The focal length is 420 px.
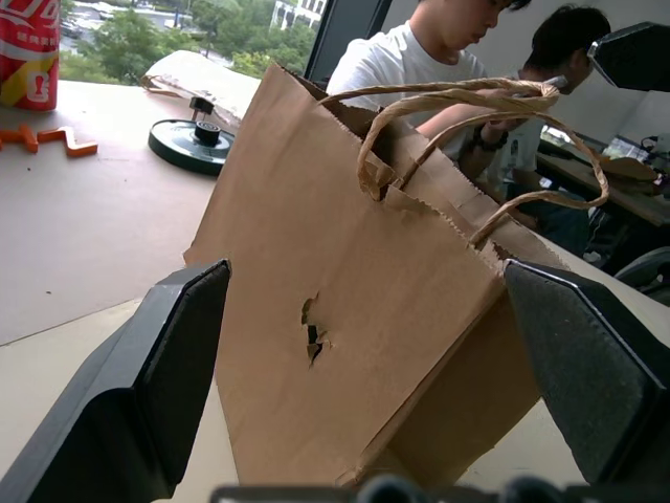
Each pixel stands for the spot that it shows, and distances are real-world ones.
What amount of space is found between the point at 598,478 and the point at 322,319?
0.109m

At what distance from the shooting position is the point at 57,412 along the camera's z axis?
0.057 metres

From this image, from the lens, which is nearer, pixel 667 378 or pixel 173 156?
pixel 667 378

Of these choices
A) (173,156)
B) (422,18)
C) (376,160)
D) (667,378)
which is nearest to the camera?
(667,378)

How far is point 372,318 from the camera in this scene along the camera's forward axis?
0.145 m

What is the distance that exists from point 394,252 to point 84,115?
478 mm

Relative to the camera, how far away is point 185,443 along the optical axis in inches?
2.93

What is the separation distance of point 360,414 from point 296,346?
0.046 meters

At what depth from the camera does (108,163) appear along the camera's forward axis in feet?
1.306

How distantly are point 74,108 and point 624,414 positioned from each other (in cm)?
57.7

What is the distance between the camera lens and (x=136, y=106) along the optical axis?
1.831 feet

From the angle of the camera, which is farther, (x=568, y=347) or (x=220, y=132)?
(x=220, y=132)

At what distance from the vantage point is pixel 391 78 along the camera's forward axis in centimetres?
87.6

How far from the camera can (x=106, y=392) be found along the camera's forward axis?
5.8cm

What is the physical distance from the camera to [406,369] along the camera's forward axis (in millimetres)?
128

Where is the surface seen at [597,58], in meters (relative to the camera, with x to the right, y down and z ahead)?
(0.125, -0.094, 0.193)

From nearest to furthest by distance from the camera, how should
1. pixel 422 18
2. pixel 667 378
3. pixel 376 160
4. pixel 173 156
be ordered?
pixel 667 378
pixel 376 160
pixel 173 156
pixel 422 18

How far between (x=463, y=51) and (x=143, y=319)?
3.342 ft

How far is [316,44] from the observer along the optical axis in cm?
93.9

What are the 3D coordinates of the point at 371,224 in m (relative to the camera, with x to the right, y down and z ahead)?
(0.014, -0.012, 0.155)

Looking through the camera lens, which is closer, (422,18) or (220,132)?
(220,132)

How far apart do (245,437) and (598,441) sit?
0.513 ft

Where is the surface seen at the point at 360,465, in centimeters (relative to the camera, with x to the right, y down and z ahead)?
(0.9, 6.9, 13.7)
